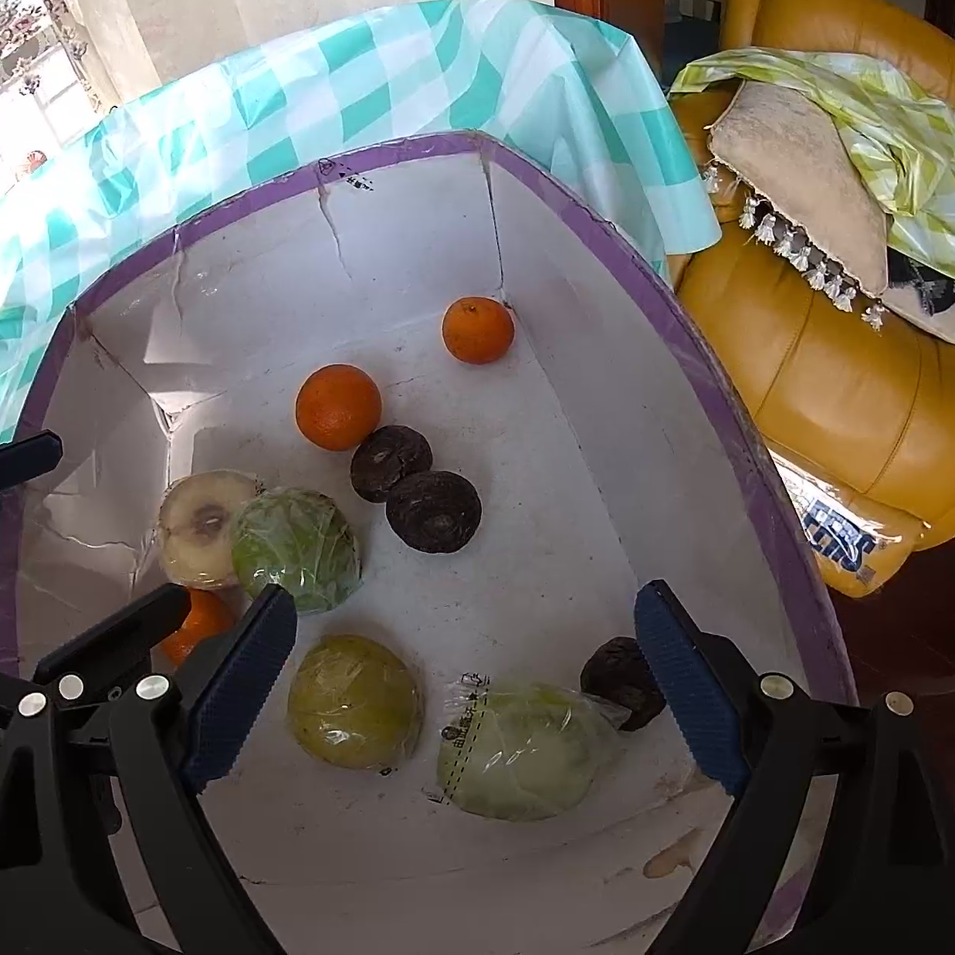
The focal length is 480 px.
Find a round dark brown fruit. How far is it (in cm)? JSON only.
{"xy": [431, 506], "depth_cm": 19.6}
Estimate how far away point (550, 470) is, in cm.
22.8
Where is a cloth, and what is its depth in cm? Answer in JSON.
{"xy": [560, 85], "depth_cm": 16.4}
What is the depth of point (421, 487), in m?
0.198
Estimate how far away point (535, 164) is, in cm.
16.1
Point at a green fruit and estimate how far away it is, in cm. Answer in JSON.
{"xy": [354, 702], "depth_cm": 16.6}
